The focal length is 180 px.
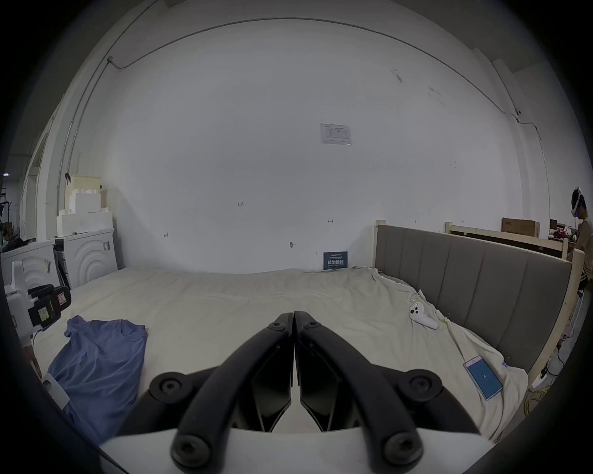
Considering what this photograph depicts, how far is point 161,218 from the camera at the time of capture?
1.094 metres

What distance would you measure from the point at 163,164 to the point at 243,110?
74.6cm

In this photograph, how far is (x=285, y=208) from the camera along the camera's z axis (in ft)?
3.774

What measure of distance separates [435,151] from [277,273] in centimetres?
172.3

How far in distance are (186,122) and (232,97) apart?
15.94 inches

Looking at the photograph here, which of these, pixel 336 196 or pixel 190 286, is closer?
pixel 190 286

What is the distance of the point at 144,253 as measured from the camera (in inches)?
43.99

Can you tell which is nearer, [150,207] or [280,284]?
[280,284]

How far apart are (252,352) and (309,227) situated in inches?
44.25

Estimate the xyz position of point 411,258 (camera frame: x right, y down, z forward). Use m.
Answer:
(0.542, 0.098, 0.717)

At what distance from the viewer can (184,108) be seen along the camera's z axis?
97.4 centimetres

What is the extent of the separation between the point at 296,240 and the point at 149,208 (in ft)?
3.979

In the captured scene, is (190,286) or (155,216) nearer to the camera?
(190,286)

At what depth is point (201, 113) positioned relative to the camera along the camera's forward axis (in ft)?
3.284

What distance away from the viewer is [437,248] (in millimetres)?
547

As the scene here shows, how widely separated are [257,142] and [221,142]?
259 mm

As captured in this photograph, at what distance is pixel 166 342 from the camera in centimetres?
38.3

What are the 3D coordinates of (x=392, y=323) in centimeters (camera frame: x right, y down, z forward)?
(32.1, 29.2, 49.0)

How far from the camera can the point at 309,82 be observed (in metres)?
1.024

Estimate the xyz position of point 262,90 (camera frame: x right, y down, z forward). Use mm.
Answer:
(-262, -1112, 1012)

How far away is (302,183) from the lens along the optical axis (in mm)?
1137
